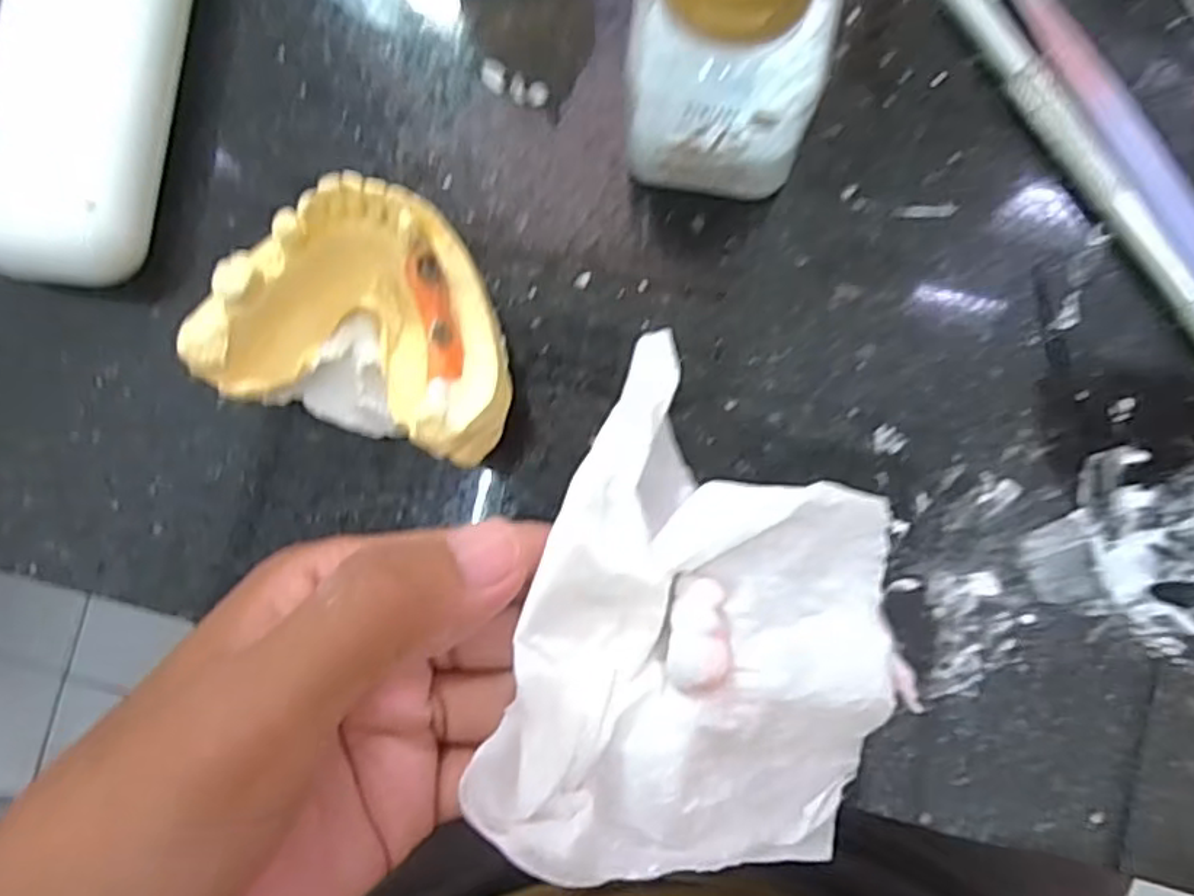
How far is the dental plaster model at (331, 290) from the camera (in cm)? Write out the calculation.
Edges: (184, 319), (509, 414)
Physical size ~ 8.0 cm
Size in the image = sqrt((509 - 184)**2 + (414 - 319)**2) = 339 px
Focal length ~ 810 px
Distance = focal length * physical size / size in the image = 810 * 8.0 / 339 = 19.1 cm
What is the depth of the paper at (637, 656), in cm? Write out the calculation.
Edges: (676, 352), (461, 812)
Physical size ~ 11.2 cm
Size in the image = sqrt((676 - 461)**2 + (812 - 352)**2) = 508 px
Distance = focal length * physical size / size in the image = 810 * 11.2 / 508 = 17.9 cm
